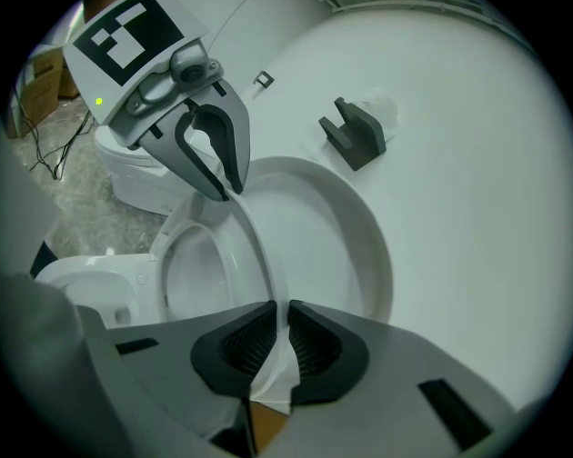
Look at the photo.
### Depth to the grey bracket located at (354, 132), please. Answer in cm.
32.3 cm.

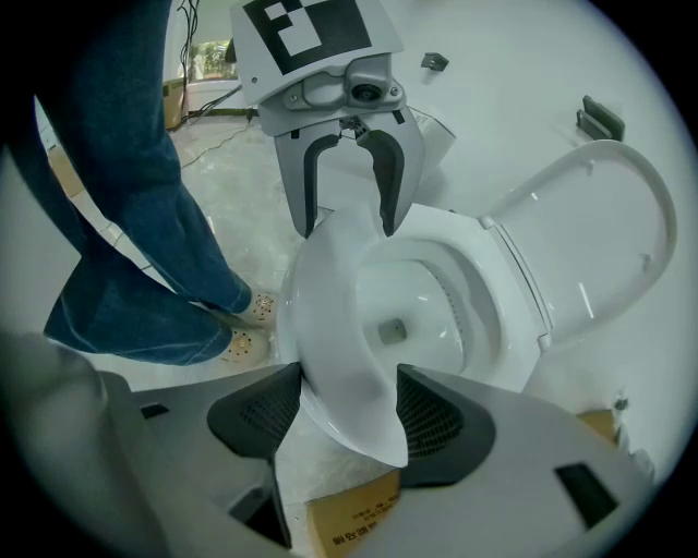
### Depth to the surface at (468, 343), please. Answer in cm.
31.1 cm.

